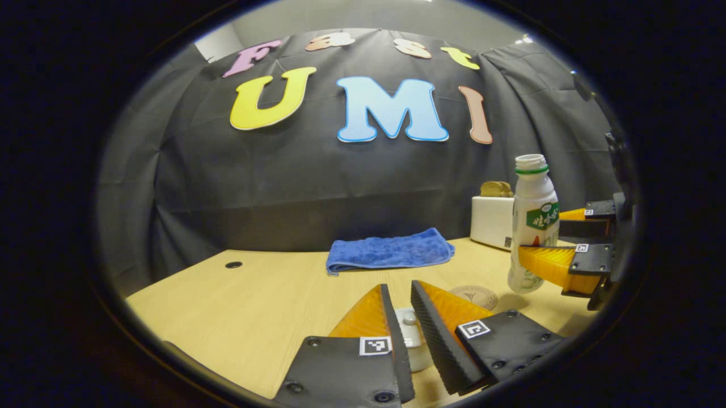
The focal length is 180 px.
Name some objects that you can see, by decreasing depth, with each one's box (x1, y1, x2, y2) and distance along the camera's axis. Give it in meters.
1. orange letter: [458, 86, 493, 144], 0.570 m
2. blue letter: [336, 76, 448, 142], 0.546 m
3. yellow letter: [230, 67, 316, 130], 0.478 m
4. blue towel: [326, 228, 455, 276], 0.465 m
5. round wooden coaster: [450, 286, 498, 311], 0.223 m

